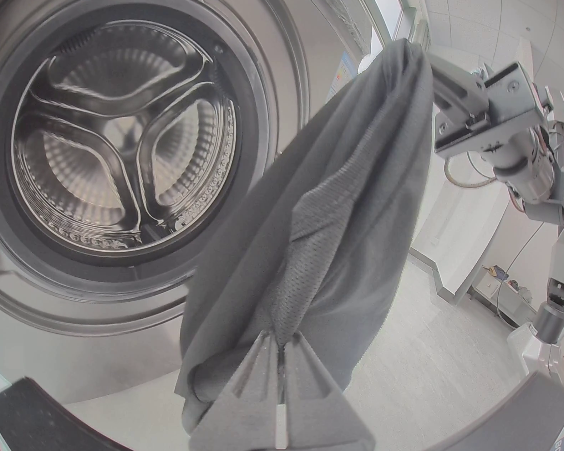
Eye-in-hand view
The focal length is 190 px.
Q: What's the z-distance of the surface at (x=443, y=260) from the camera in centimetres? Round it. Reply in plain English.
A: 174 centimeters.
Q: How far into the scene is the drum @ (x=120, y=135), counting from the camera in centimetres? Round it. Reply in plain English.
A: Looks like 29 centimeters.
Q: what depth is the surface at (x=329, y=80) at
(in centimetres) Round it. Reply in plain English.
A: Close to 24 centimeters.
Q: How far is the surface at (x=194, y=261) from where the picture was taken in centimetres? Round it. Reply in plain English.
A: Approximately 24 centimeters.
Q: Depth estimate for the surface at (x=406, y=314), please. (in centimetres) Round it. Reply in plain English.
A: About 91 centimeters from the camera.
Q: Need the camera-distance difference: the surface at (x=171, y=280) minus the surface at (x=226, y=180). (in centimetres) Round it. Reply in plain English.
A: I'd say -7 centimeters.
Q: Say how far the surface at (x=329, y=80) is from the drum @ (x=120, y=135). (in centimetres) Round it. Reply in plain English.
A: approx 41 centimeters
